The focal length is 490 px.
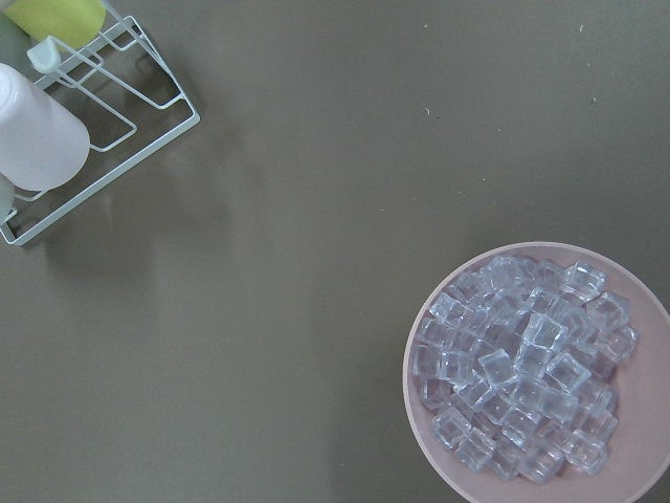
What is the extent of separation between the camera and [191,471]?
0.452m

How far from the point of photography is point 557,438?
0.381 metres

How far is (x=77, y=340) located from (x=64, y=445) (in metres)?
0.101

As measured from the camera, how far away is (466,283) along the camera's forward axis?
14.53 inches

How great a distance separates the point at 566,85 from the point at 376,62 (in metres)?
0.182

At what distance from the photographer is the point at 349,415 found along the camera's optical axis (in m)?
0.445

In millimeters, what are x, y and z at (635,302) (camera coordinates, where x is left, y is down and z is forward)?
(-222, 35, 359)

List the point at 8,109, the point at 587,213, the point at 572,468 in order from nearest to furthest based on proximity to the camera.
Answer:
1. the point at 8,109
2. the point at 572,468
3. the point at 587,213

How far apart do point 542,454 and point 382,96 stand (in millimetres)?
344

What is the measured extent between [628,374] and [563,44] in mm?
306

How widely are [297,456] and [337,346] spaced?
10.6cm

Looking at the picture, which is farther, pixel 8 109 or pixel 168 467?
pixel 168 467

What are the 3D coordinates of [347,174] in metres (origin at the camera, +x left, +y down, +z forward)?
(-0.011, -0.077, 0.469)

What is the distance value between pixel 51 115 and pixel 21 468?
33.8cm

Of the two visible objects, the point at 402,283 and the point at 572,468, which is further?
the point at 402,283

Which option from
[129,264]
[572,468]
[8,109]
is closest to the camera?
[8,109]

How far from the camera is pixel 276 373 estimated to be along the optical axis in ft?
1.492

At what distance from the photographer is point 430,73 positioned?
0.472 meters

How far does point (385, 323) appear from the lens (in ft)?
1.480

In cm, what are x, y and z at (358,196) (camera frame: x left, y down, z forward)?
(-2.2, -5.5, 46.6)

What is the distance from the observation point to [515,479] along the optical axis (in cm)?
38.3

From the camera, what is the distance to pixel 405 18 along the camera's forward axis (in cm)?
48.0
